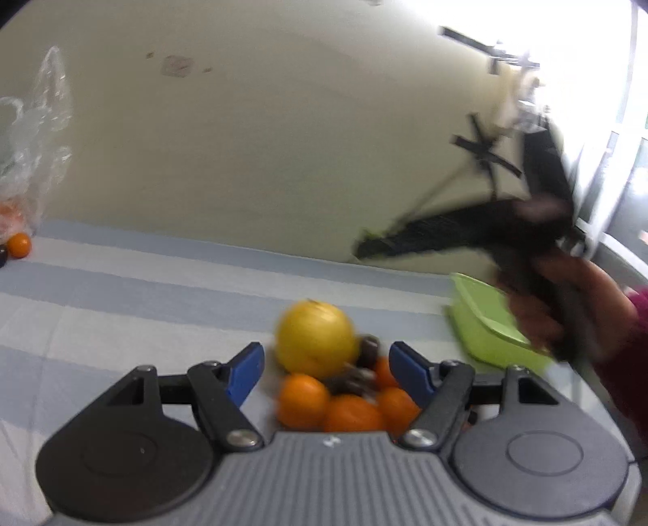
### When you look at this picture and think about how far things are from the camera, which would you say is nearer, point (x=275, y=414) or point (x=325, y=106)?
Point (x=275, y=414).

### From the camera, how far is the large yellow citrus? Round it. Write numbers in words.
Eight inches.

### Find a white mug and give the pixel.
No white mug in view.

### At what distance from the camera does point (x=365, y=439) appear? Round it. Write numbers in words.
Two inches.

